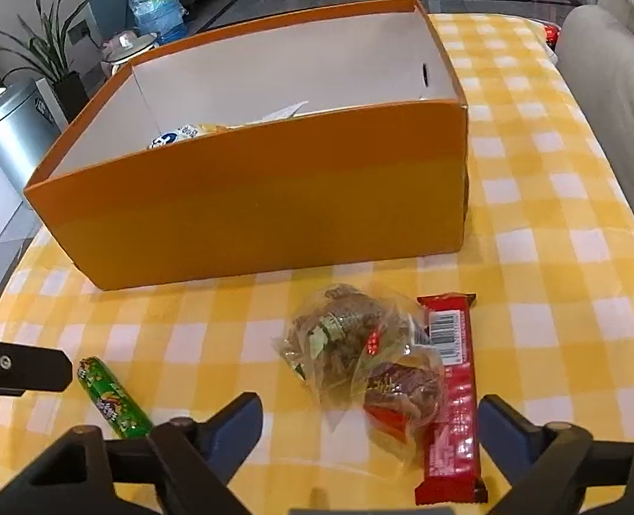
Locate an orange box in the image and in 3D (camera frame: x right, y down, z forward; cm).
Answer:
[259, 217], at (-3.6, -2.5, 27.8)

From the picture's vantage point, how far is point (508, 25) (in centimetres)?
56.9

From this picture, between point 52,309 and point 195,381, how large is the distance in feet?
0.59

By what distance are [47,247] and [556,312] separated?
1.520 ft

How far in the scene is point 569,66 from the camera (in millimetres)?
697

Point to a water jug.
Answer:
(155,9)

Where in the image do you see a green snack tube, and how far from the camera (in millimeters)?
(114,401), 248 millimeters

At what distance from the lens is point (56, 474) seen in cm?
7.0

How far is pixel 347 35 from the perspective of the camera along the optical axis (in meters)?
0.39

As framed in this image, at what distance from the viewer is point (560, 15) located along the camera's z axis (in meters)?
1.69

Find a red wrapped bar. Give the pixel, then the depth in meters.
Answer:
[451,401], 0.211 meters

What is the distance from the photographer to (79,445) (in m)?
0.08

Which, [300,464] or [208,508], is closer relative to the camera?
[208,508]

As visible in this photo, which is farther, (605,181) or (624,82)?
(624,82)

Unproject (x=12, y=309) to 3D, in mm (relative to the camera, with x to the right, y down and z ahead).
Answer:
(-298, 41, 358)

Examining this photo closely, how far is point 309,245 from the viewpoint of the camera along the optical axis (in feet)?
0.97

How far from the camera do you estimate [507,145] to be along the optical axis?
363 millimetres

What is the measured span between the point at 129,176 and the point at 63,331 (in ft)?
0.53

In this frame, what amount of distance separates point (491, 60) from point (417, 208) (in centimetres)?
34.5

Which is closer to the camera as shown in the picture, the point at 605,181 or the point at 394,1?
the point at 605,181

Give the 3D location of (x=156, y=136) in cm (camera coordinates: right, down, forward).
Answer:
(-18.1, -13.6, 46.6)
